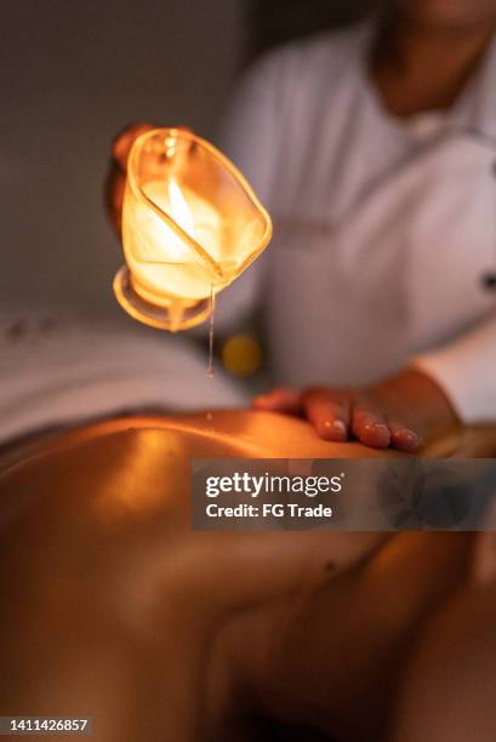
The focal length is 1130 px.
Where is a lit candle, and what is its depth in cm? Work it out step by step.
Location: (184, 229)
Edge pixels: (172, 329), (194, 137)
Size in the image = sqrt((194 - 172)^2 + (329 - 137)^2) = 193 px
Real size: about 10.0 cm
Distance = focal length * real size / size in the image = 1130 * 10.0 / 193 = 58.5 cm
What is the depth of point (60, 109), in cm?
75.3
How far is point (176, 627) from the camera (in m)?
0.515
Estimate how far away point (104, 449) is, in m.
0.537
